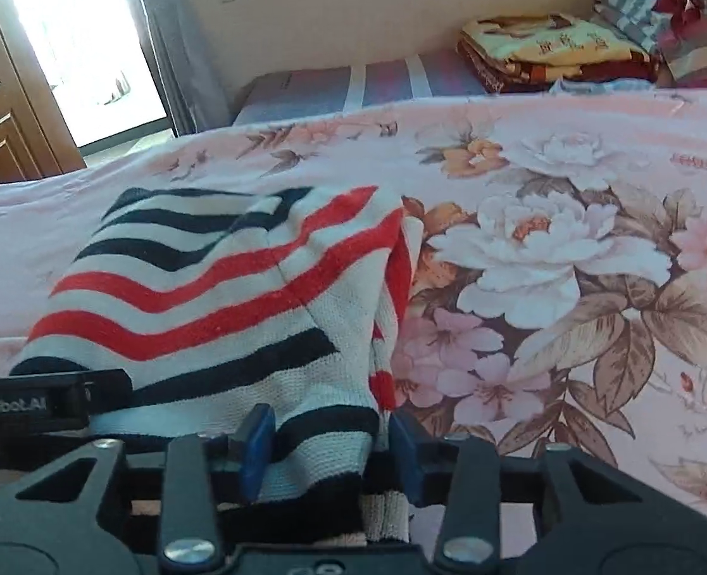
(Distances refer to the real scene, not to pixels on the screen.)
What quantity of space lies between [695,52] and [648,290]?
122.0 cm

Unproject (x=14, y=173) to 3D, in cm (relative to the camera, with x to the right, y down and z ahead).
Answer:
(-149.7, -53.0, 166.1)

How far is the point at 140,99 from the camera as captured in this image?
2.96 m

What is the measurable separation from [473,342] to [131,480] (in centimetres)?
16.8

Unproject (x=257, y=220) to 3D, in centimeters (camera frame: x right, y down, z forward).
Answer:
(-6.1, -4.3, 29.4)

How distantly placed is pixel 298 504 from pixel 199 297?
5.83 inches

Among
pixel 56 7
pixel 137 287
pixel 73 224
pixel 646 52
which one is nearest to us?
pixel 137 287

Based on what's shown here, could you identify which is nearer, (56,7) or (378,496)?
(378,496)

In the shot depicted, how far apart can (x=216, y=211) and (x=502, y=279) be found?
0.645 ft

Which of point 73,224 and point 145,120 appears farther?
point 145,120

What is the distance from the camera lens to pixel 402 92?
130.3 centimetres

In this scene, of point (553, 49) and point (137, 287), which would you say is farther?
point (553, 49)

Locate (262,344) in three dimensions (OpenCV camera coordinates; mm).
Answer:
(-40, 25, 203)

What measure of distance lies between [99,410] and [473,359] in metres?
0.16

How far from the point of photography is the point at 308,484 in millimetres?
131

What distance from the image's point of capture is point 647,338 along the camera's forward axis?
19.4 cm

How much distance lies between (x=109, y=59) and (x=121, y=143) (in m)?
0.64

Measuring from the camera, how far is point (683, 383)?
0.17 metres

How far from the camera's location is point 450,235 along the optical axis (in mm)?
283

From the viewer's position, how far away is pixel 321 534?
12.4 centimetres

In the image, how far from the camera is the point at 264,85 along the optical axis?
160.4 centimetres

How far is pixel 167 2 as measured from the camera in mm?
1395

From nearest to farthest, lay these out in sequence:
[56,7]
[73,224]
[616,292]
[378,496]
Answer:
[378,496] < [616,292] < [73,224] < [56,7]
